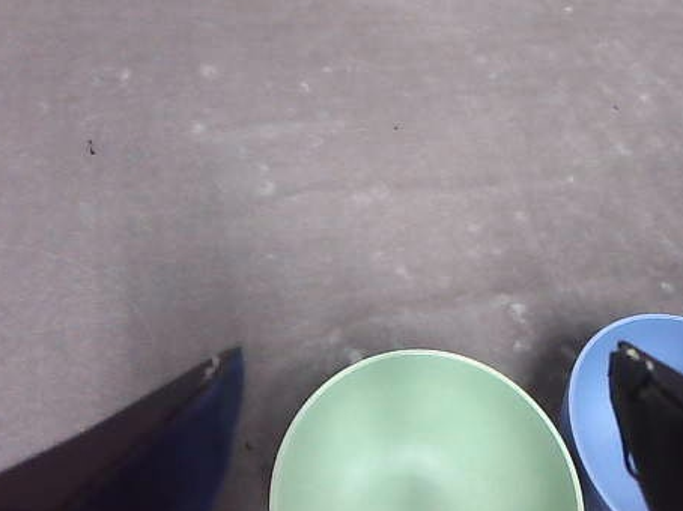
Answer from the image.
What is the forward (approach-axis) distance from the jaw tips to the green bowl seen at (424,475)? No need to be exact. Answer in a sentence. That'd be 20 cm.
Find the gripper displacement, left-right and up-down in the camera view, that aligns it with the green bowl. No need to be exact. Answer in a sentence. Adjust 0 cm to the left and 20 cm down.
